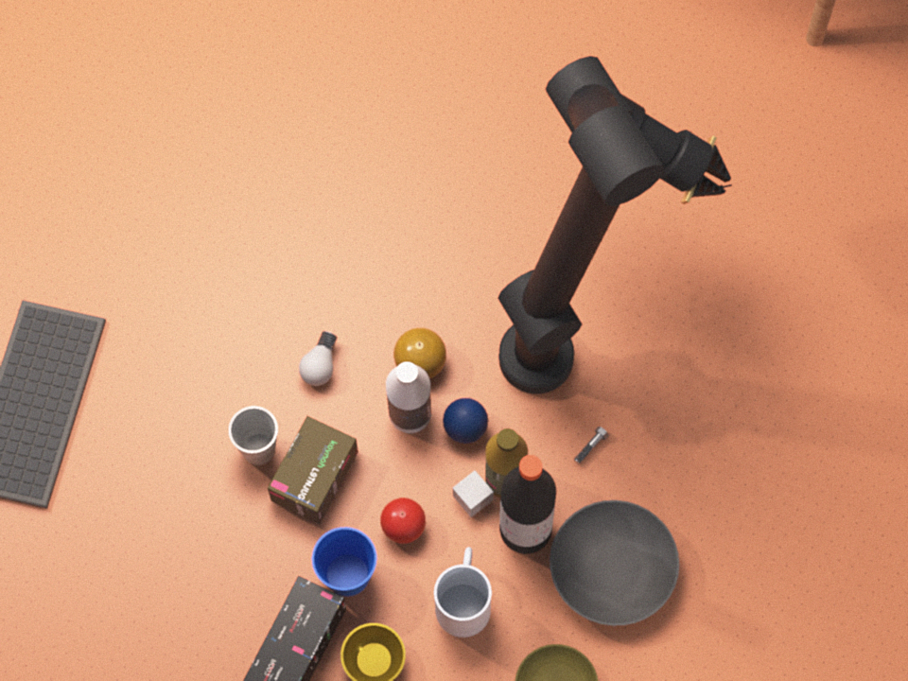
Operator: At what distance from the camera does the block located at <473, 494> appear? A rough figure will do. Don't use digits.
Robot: Three hundred twenty-two centimetres
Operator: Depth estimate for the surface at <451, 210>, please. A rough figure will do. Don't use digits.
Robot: Three hundred forty-two centimetres
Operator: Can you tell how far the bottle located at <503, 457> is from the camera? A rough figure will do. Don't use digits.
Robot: Three hundred twelve centimetres
